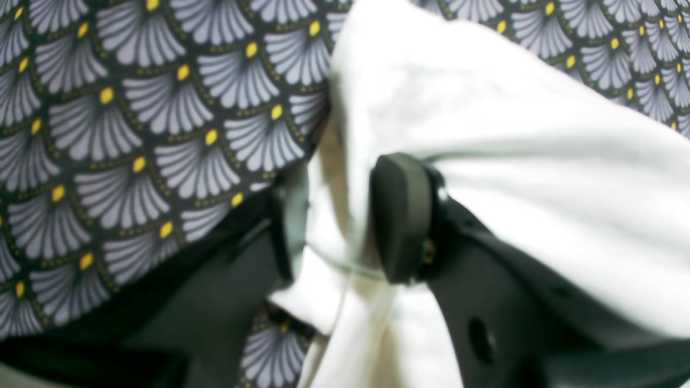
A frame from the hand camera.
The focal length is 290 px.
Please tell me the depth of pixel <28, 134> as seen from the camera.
4.1 inches

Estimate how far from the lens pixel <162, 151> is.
4.4 inches

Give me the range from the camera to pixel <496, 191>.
4.9 inches

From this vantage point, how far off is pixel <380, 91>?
4.6 inches

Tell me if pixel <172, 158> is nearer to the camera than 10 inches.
yes

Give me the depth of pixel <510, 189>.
4.9 inches

